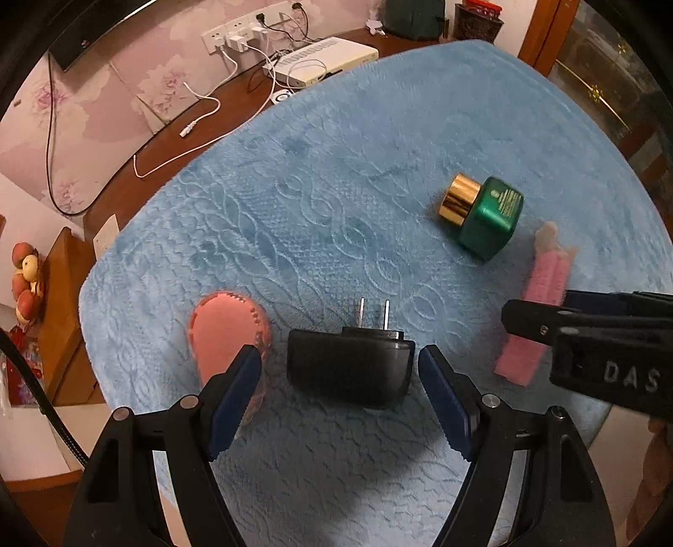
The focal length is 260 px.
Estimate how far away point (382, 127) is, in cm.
17.0
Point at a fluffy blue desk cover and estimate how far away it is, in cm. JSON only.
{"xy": [309, 211], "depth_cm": 15.4}
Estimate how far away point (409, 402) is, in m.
0.124
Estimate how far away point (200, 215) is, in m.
0.160
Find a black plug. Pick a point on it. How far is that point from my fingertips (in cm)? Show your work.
Where the fingertips would meet: pixel (337, 349), depth ≈ 13.1 cm
Black plug: pixel (361, 365), depth ≈ 11.0 cm
Ahead = object depth − fingertip depth = 11.0 − 13.1 = -2.1 cm
Right of the fingertips ≈ 1.1 cm
Down from the fingertips ≈ 0.2 cm
Straight-line distance = √(ahead² + right² + down²) = √((-2.1)² + 1.1² + 0.2²) = 2.4 cm
